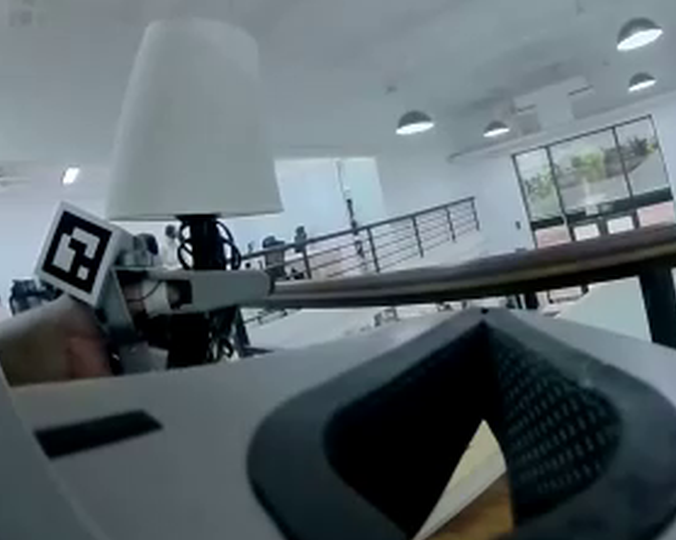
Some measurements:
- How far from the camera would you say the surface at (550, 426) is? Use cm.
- roughly 7.8 centimeters
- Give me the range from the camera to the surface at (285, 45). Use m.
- roughly 4.068 meters
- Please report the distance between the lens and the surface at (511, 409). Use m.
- roughly 0.095 meters
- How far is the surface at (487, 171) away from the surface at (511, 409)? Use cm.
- roughly 678.5 centimeters
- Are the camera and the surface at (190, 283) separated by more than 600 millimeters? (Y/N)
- N
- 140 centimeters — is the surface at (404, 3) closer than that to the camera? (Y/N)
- N
